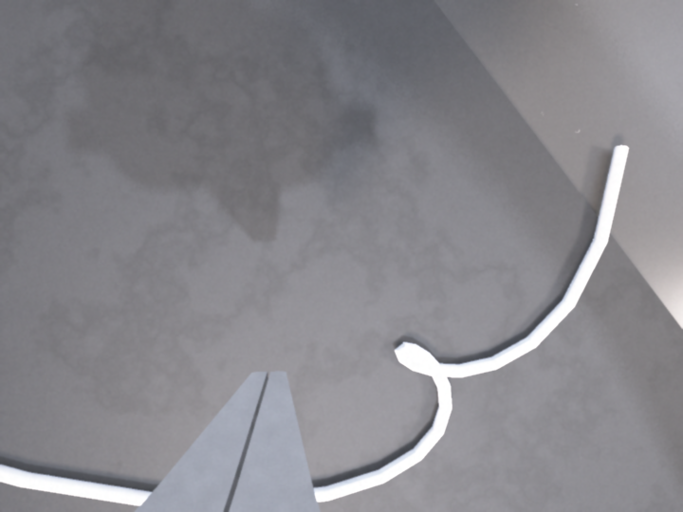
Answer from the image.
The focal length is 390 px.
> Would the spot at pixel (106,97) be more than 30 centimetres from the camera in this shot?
No
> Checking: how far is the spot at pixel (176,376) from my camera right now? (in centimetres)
18.4 centimetres
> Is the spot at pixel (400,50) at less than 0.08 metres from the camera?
No
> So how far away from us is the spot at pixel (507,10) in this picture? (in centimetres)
19.8 centimetres
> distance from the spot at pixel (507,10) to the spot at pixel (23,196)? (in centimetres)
25.2 centimetres
